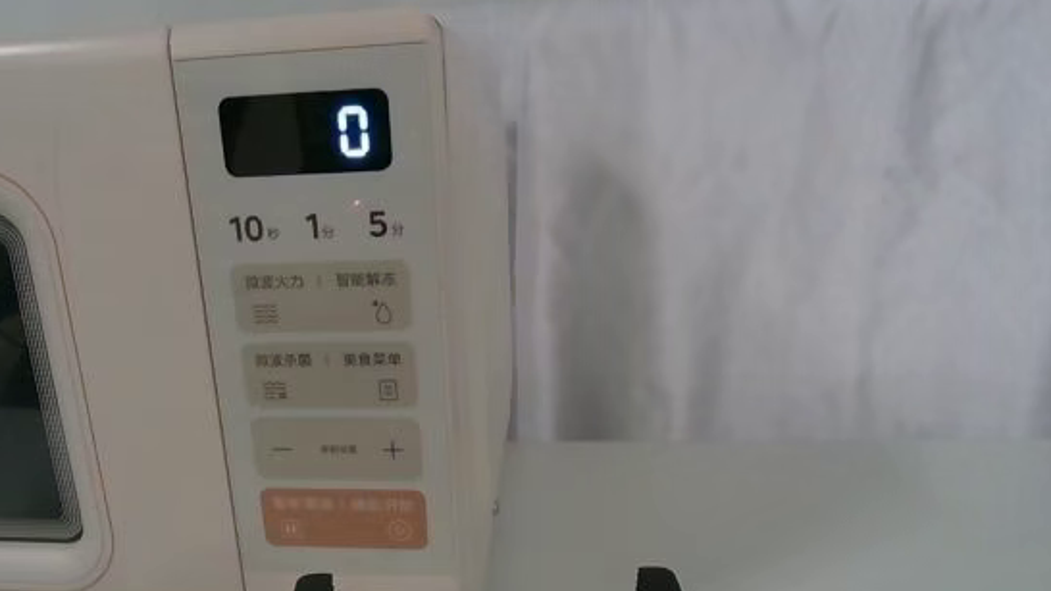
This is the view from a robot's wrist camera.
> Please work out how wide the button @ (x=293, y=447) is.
0.021 meters
